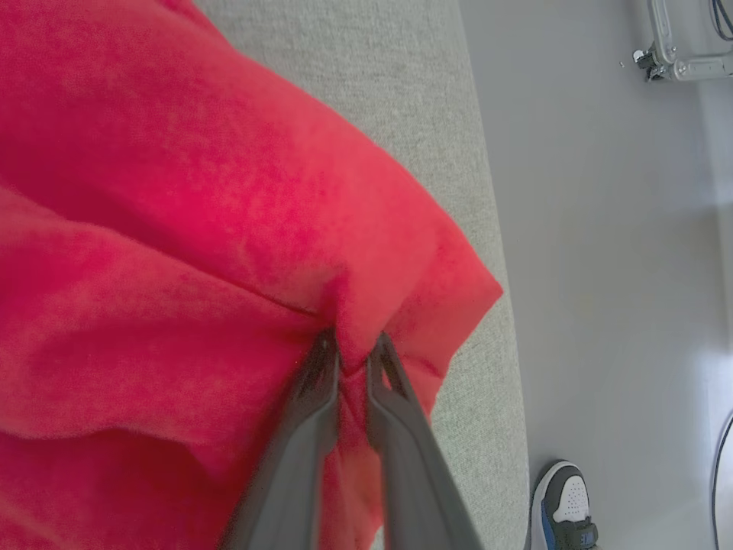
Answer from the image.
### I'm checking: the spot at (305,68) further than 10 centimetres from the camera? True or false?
true

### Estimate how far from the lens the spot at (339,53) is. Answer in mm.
Its depth is about 169 millimetres.

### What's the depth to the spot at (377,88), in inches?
6.9 inches or so.

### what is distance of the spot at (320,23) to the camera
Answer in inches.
Approximately 6.6 inches.

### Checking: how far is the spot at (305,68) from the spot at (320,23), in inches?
1.0 inches or so.

